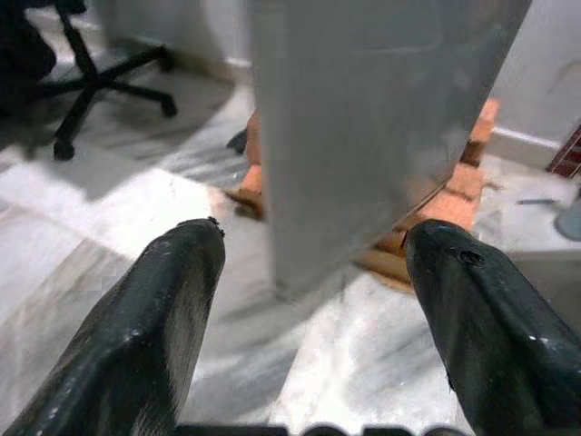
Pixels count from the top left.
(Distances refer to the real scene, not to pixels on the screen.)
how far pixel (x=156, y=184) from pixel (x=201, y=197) My estimate is 15.1 cm.
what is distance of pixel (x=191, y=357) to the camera Roughly 7.9 cm.
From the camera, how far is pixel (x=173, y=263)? 7.1 cm, roughly.
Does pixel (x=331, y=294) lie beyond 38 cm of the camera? Yes
